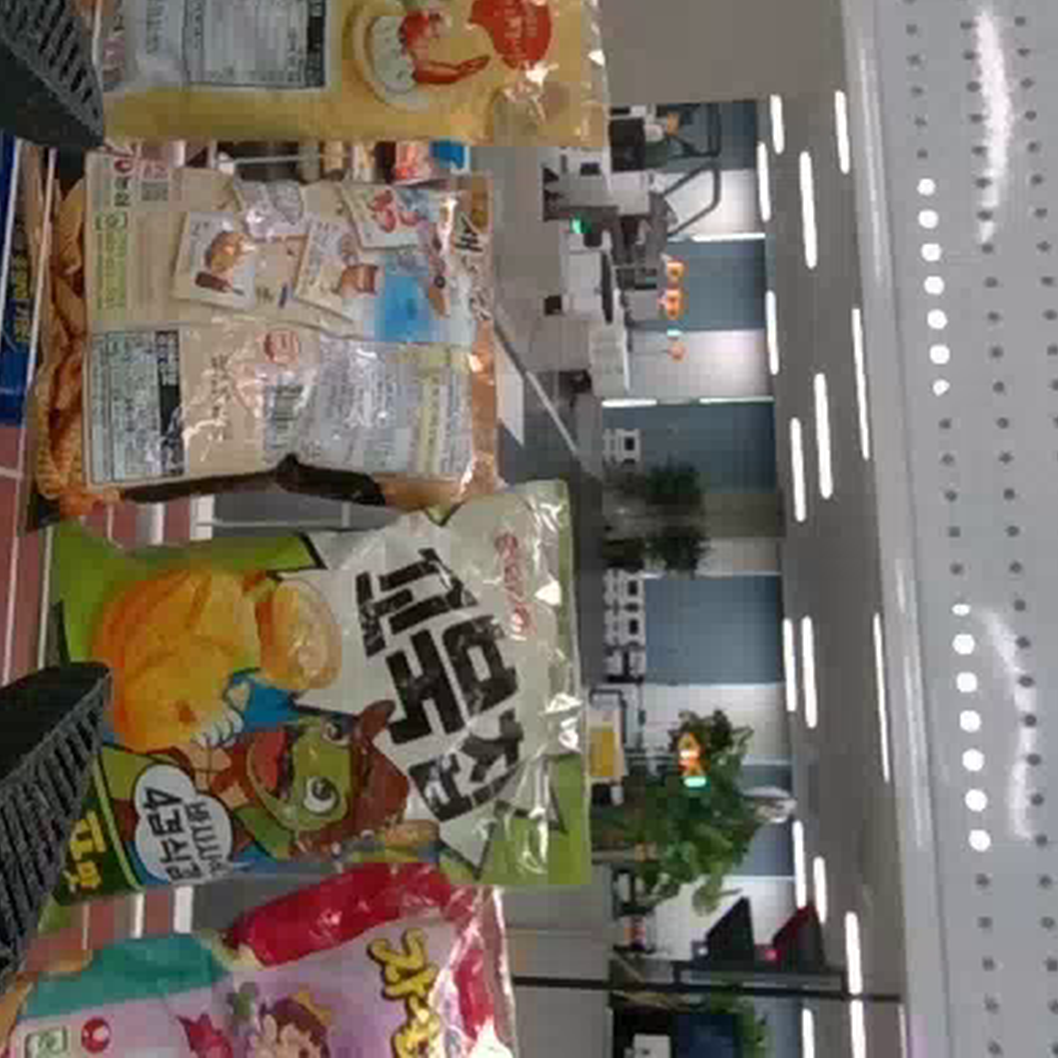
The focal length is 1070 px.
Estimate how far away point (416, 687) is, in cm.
44.0
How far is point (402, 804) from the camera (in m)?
0.43
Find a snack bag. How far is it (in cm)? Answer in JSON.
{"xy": [332, 693], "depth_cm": 43.6}
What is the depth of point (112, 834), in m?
0.41
